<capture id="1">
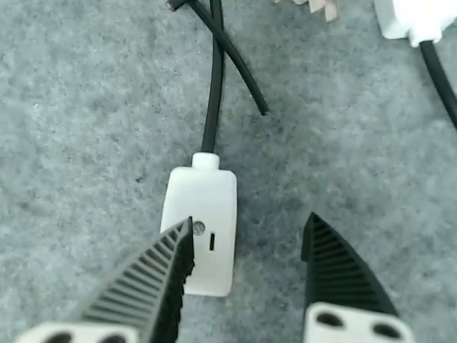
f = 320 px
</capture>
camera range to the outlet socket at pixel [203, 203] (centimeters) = 12.1
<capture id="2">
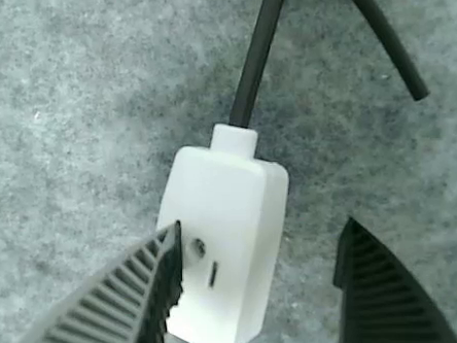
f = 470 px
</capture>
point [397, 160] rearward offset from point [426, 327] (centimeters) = 3.4
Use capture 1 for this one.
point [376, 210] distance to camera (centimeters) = 13.4
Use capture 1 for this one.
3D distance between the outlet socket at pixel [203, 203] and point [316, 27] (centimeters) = 8.3
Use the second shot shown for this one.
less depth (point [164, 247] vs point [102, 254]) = point [164, 247]
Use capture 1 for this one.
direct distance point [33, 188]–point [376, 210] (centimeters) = 14.1
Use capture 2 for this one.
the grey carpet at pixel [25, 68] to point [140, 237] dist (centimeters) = 5.3
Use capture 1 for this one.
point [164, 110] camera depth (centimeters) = 13.4
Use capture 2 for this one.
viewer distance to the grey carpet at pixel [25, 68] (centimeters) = 12.0
